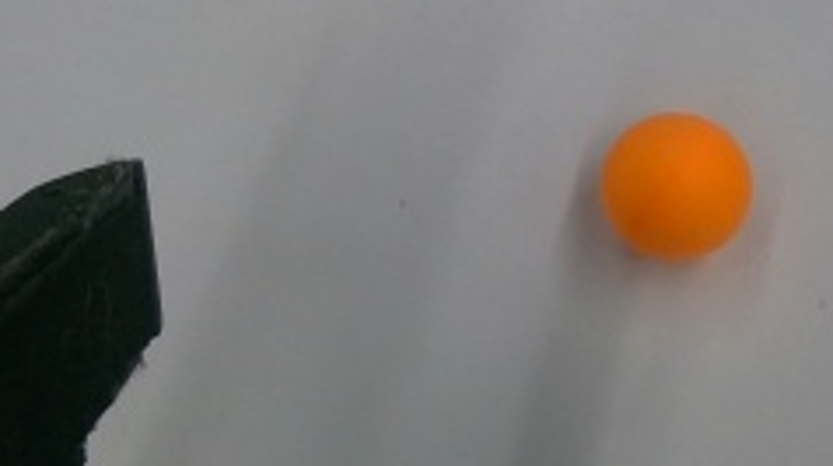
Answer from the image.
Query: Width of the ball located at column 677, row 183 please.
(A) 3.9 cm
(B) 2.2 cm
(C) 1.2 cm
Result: A
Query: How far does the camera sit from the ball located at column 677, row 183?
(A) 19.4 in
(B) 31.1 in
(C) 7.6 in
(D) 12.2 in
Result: C
